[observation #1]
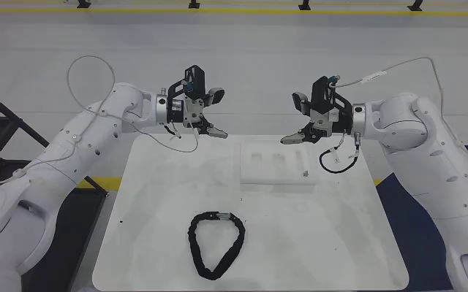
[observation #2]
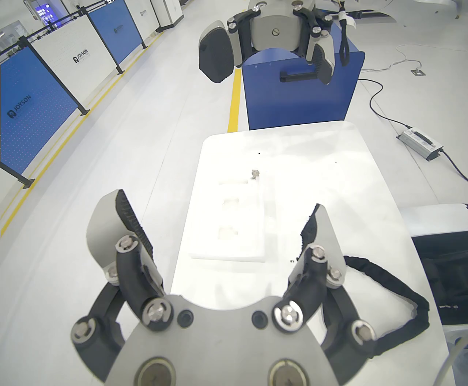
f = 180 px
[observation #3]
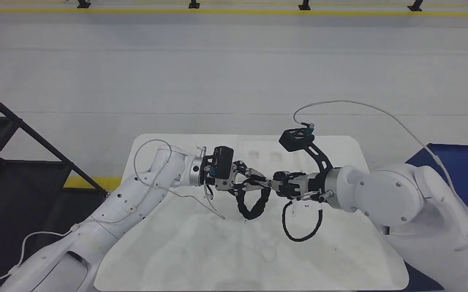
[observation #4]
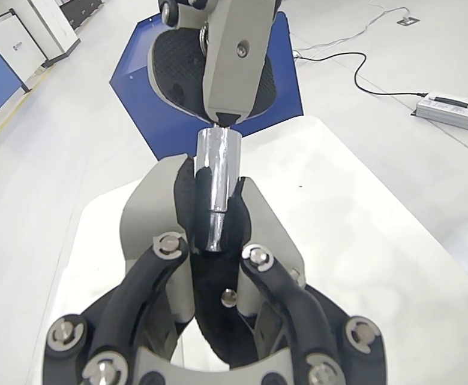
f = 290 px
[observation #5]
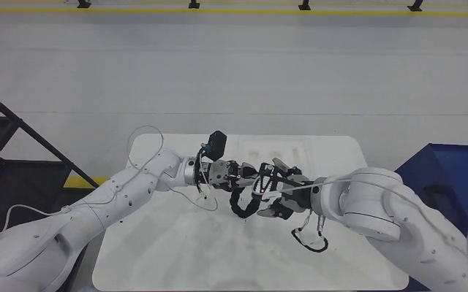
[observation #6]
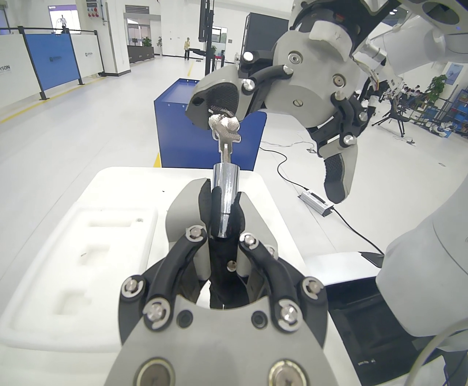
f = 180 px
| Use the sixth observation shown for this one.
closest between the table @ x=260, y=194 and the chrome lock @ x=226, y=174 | The chrome lock. |
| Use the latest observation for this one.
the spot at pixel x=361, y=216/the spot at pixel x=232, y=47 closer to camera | The spot at pixel x=361, y=216. |
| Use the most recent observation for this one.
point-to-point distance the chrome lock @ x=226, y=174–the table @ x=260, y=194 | 50.7 cm. |
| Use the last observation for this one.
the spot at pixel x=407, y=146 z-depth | 323.8 cm. |
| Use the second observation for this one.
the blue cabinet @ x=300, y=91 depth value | 64.4 cm. |
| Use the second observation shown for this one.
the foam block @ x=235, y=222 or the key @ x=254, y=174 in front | The foam block. |
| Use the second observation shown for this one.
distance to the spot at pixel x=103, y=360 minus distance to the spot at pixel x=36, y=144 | -206.2 cm. |
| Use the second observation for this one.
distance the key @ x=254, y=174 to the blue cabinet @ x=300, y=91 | 38.8 cm. |
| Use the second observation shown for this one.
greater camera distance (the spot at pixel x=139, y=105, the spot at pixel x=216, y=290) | The spot at pixel x=139, y=105. |
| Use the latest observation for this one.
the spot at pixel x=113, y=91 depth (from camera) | 367.6 cm. |
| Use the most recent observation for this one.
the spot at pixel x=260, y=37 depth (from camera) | 149.4 cm. |
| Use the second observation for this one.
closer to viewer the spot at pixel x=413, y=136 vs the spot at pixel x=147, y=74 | The spot at pixel x=413, y=136. |
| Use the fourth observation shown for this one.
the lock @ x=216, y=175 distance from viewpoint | 11.3 cm. |
